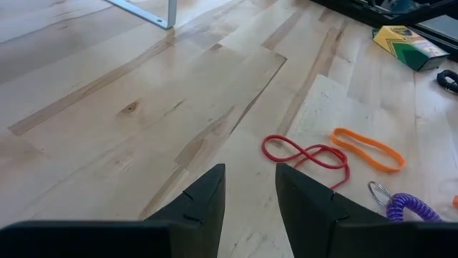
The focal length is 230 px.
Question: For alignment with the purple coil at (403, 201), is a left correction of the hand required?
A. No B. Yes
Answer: A. No

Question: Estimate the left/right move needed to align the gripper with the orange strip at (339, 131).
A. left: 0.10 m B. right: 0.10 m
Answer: B. right: 0.10 m

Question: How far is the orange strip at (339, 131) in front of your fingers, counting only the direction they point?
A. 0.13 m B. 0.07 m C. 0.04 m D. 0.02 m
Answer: A. 0.13 m

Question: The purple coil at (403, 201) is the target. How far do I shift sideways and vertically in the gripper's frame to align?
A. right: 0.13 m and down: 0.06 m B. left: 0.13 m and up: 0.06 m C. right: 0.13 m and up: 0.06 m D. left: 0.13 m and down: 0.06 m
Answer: A. right: 0.13 m and down: 0.06 m

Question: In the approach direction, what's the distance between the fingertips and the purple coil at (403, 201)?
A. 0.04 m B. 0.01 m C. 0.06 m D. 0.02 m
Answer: C. 0.06 m

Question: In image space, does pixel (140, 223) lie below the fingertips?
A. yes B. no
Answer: A. yes

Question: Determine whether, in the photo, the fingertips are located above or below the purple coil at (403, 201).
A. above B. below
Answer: A. above

